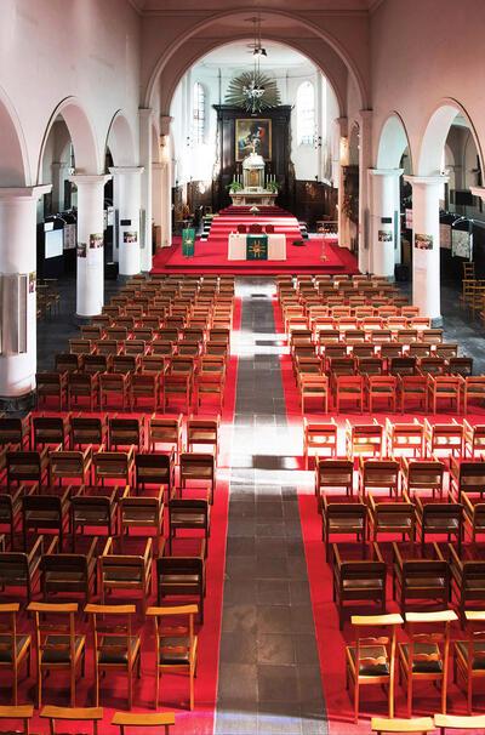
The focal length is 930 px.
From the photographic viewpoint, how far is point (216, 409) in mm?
18391

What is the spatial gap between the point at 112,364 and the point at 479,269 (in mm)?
17499

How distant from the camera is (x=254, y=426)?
17.3m

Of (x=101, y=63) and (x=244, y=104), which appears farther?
(x=244, y=104)

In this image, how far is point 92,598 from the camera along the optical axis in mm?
10344

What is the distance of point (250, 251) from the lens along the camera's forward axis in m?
37.6

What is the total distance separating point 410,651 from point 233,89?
5050 centimetres

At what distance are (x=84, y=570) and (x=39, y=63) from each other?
13519mm

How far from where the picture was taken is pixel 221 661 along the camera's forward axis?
9.20m

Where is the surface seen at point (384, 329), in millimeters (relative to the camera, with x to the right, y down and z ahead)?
(3447, -924, 22609)

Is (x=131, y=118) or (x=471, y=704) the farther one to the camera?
(x=131, y=118)

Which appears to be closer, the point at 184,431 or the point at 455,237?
the point at 184,431

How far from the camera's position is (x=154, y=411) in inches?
702

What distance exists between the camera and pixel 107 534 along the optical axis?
12242 mm

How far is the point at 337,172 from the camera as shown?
149 ft

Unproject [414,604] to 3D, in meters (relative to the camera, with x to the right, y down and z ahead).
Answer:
(1.89, 2.60, 10.27)

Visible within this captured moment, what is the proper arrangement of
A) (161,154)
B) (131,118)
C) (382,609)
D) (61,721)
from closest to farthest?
1. (61,721)
2. (382,609)
3. (131,118)
4. (161,154)

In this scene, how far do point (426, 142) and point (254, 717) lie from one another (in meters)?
20.7

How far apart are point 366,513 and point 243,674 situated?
3.71m

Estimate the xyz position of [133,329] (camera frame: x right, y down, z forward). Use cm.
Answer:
(-256, -90, 2205)

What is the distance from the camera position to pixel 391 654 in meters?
8.32

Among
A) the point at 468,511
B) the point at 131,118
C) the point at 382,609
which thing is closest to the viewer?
the point at 382,609

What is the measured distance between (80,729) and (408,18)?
24.7m
